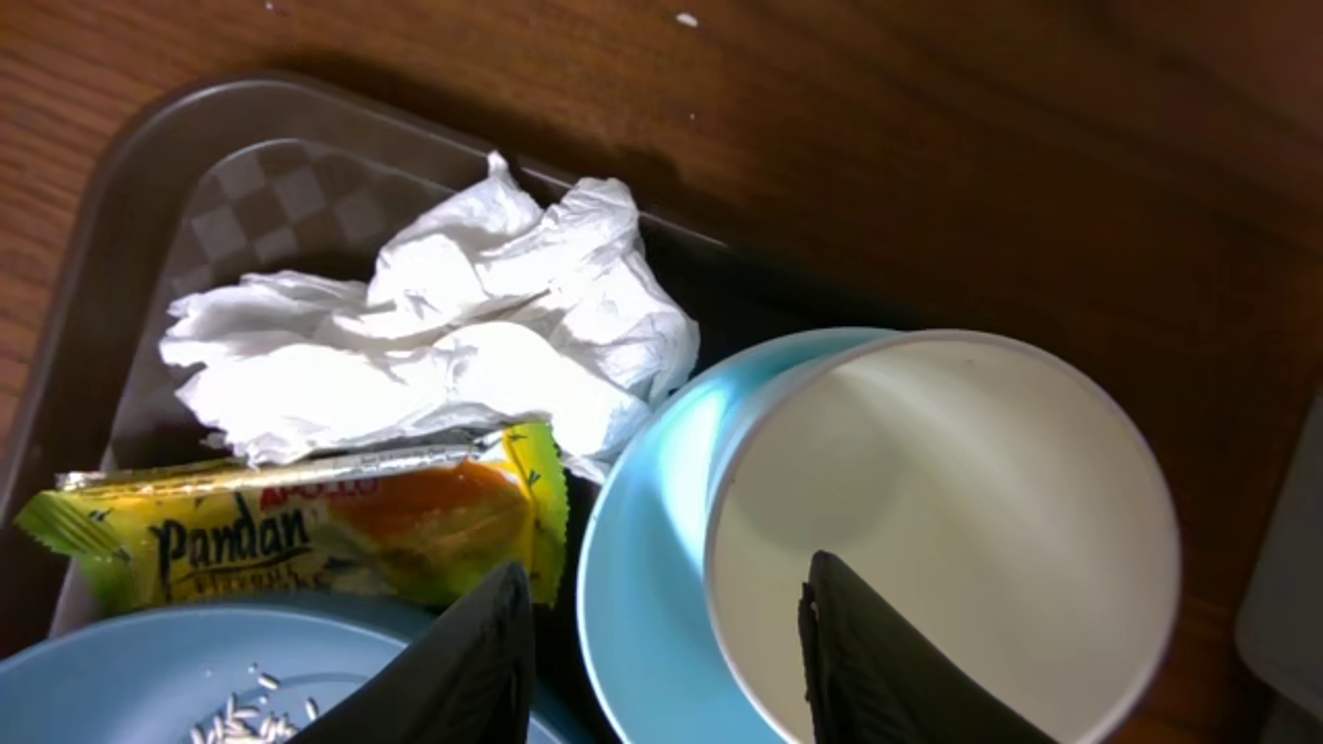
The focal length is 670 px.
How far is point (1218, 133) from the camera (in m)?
0.194
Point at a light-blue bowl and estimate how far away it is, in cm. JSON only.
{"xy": [672, 699], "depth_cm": 16.4}
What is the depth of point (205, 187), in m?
0.177
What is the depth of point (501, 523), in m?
0.173
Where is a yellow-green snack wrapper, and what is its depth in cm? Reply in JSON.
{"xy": [203, 530], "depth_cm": 17.1}
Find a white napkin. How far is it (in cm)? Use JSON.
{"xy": [511, 323], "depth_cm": 15.7}
